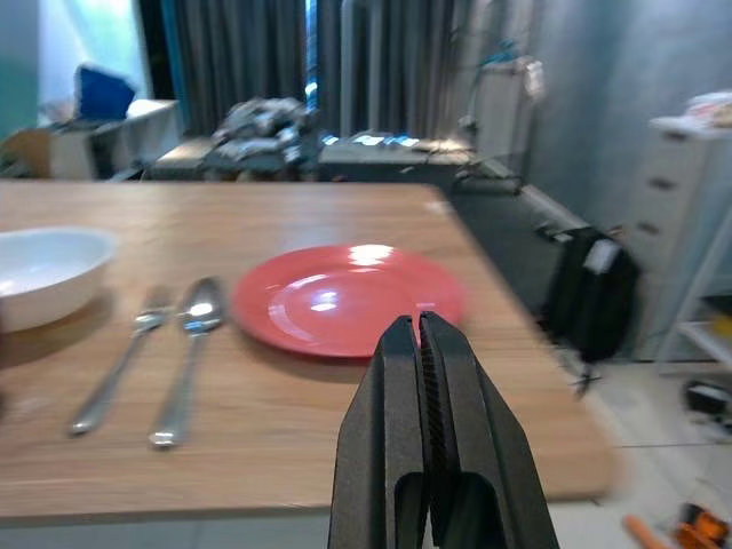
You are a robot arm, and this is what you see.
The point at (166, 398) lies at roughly 314 mm from the camera.
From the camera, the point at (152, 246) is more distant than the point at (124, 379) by 221 mm.
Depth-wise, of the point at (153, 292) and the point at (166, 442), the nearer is the point at (166, 442).
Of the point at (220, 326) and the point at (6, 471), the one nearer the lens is the point at (6, 471).
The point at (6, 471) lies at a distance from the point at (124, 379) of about 84 mm.
